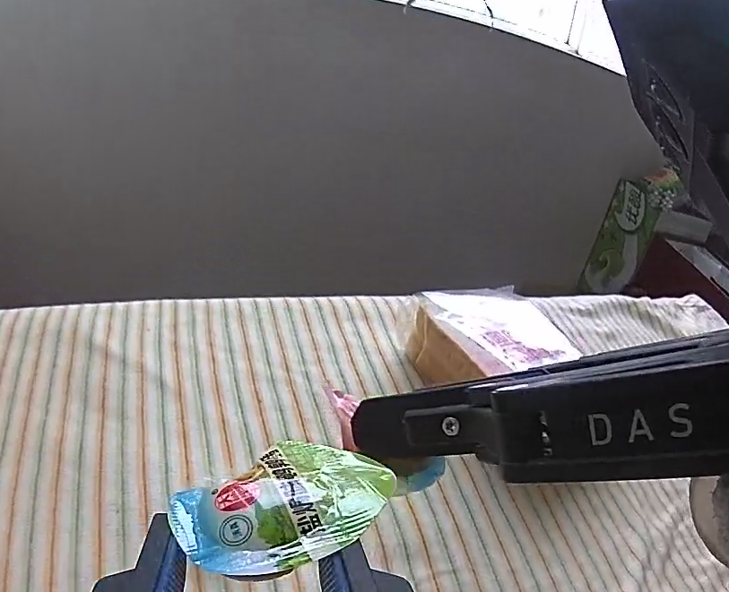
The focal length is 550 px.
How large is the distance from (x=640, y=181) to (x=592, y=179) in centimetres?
10.6

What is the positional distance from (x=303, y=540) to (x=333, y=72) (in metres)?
0.671

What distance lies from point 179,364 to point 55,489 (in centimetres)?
9.4

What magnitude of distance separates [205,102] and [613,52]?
1.615 m

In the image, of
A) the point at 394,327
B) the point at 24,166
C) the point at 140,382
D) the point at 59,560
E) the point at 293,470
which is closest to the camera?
the point at 293,470

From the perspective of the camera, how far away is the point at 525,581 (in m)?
0.206

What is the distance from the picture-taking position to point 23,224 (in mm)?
627

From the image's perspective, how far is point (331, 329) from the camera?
0.321 m

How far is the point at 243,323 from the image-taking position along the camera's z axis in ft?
1.005

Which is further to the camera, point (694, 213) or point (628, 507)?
point (694, 213)

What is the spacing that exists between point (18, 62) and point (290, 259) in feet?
1.537

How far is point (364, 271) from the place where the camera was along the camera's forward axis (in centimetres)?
86.7

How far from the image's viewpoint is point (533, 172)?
0.872m

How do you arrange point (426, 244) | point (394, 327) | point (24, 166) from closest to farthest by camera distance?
point (394, 327)
point (24, 166)
point (426, 244)

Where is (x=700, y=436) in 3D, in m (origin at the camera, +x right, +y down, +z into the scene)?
(0.057, 0.020, 0.077)

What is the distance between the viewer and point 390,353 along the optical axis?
1.030ft

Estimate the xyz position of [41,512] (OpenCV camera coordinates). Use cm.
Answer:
(-12.4, 8.3, 17.6)

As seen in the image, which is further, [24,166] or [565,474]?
[24,166]

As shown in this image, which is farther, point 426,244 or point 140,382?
point 426,244

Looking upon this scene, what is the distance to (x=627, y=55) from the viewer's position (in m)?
0.128

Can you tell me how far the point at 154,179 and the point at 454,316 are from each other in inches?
20.34

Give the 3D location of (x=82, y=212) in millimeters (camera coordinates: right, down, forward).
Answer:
(-363, -121, 654)

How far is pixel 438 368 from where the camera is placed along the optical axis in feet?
0.950
